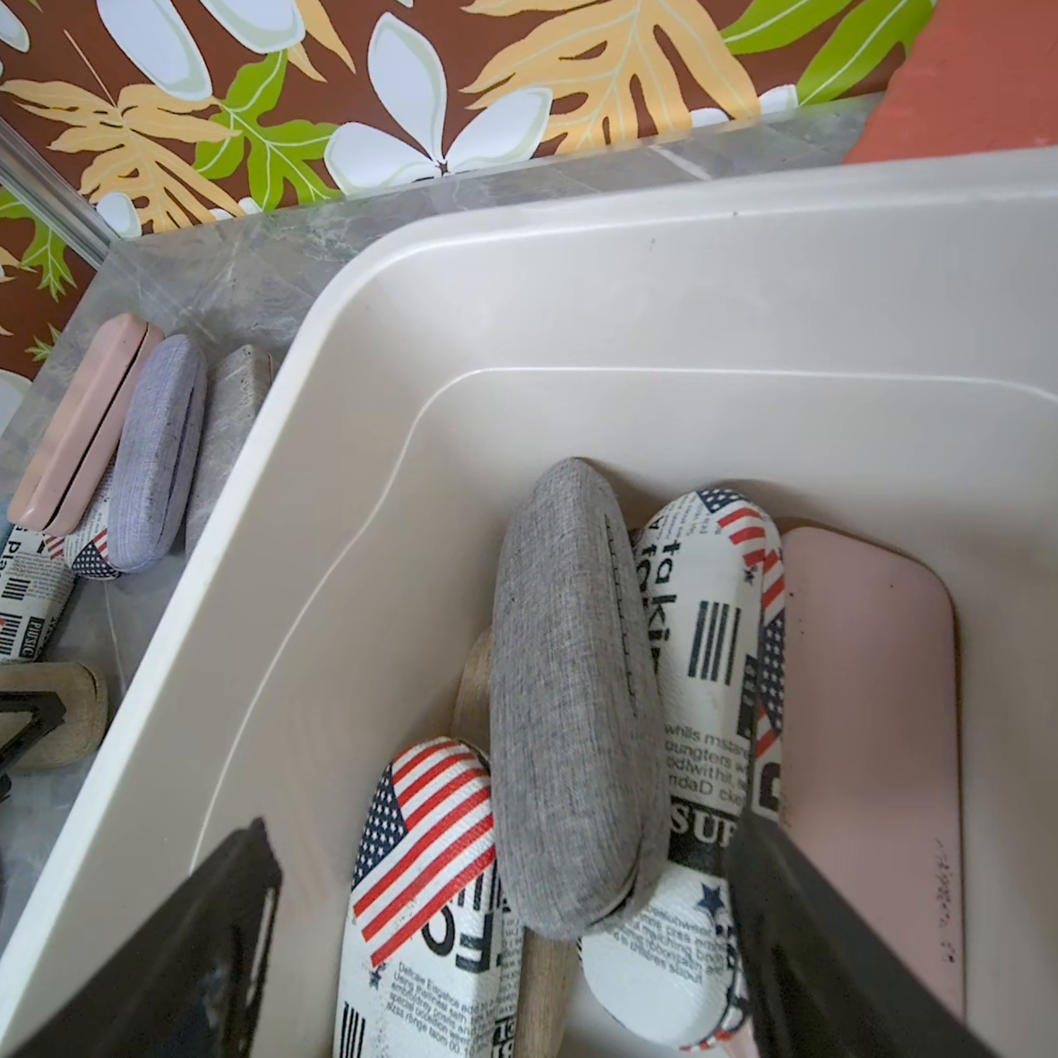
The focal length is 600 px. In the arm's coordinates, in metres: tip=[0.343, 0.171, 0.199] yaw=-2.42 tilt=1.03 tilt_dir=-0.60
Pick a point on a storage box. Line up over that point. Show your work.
Storage box: at (1001, 361)
Going straight down, the gripper lands at: (586, 874)
Offset right in the picture ≈ 0.116 m
Offset up in the picture ≈ 0.103 m
Picture right, in the arm's axes = (cos(yaw), sin(yaw)) = (cos(-2.42), sin(-2.42)) = (-0.751, -0.661)
Picture up, in the arm's axes = (-sin(yaw), cos(yaw)) = (0.661, -0.751)
Move = offset right × picture right + offset up × picture up = 0.116 × (-0.751, -0.661) + 0.103 × (0.661, -0.751) = (-0.019, -0.154) m
Target = tip + move = (0.343, 0.171) + (-0.019, -0.154) = (0.324, 0.017) m
Length of the move = √((-0.019)² + (-0.154)²) = 0.155 m
Lined up to begin with (within 0.02 m)? 0.155 ≥ 0.02, so no
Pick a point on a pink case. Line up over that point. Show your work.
Pink case: at (75, 436)
Going straight down, the gripper lands at: (586, 874)
Offset right in the picture ≈ -0.353 m
Offset up in the picture ≈ 0.250 m
Picture right, in the arm's axes = (cos(yaw), sin(yaw)) = (cos(-2.42), sin(-2.42)) = (-0.751, -0.661)
Picture up, in the arm's axes = (-sin(yaw), cos(yaw)) = (0.661, -0.751)
Move = offset right × picture right + offset up × picture up = -0.353 × (-0.751, -0.661) + 0.250 × (0.661, -0.751) = (0.430, 0.046) m
Target = tip + move = (0.343, 0.171) + (0.430, 0.046) = (0.773, 0.217) m
Length of the move = √(0.430² + 0.046²) = 0.432 m
Lined up to begin with (within 0.02 m)? 0.432 ≥ 0.02, so no
